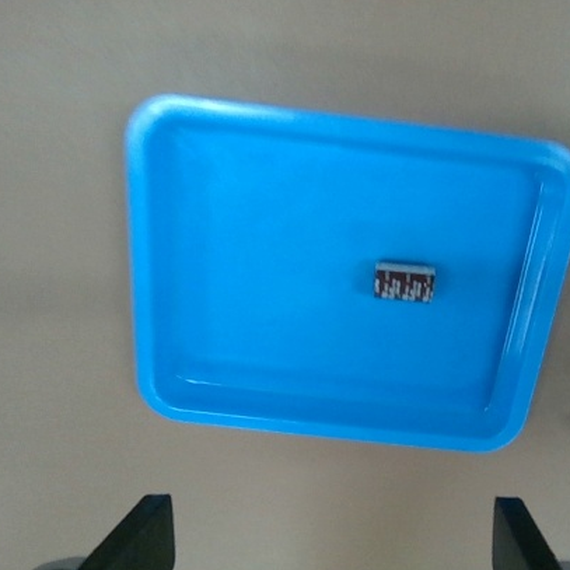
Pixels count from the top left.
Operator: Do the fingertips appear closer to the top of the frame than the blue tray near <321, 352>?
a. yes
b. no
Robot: b
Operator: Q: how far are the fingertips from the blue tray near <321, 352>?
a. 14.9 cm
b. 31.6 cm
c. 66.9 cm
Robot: b
